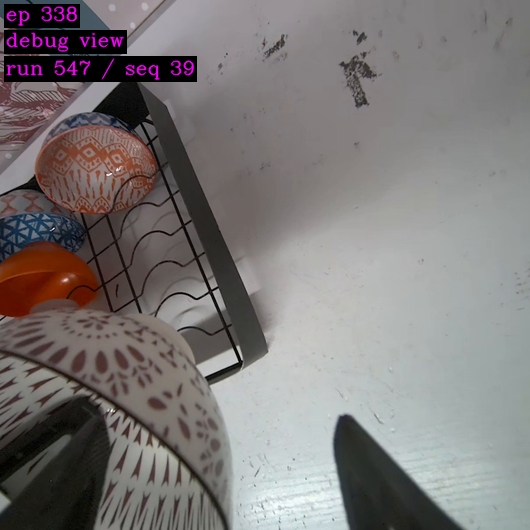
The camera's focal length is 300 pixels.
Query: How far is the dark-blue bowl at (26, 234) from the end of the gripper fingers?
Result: 34.1 centimetres
